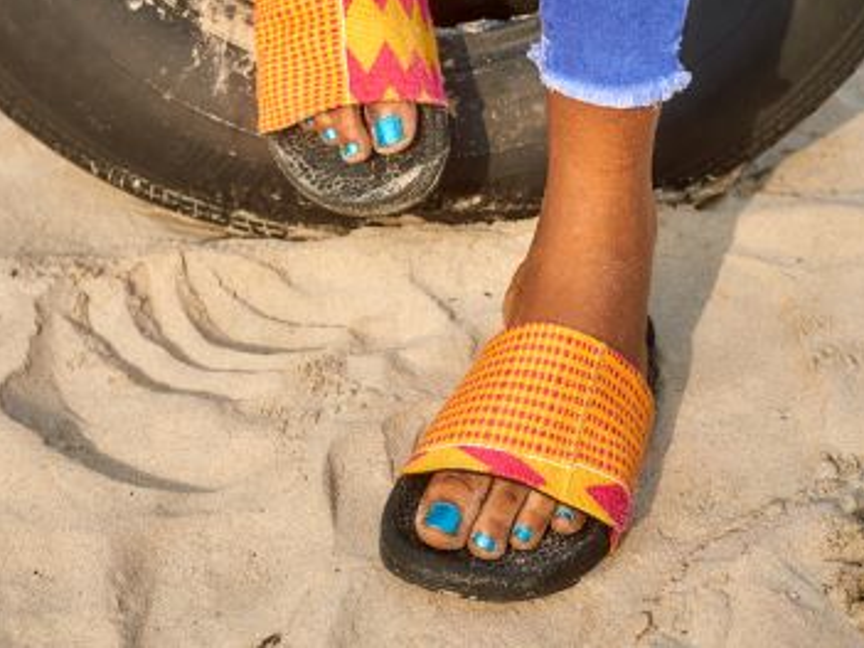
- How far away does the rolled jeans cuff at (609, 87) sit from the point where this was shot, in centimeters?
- I'd estimate 123.8 cm.
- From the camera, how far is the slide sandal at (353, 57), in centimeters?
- I'd say 135.6 cm.
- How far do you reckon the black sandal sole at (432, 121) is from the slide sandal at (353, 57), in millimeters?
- Around 61 mm.
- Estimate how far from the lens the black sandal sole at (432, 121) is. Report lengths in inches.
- Roughly 54.2 in from the viewpoint.
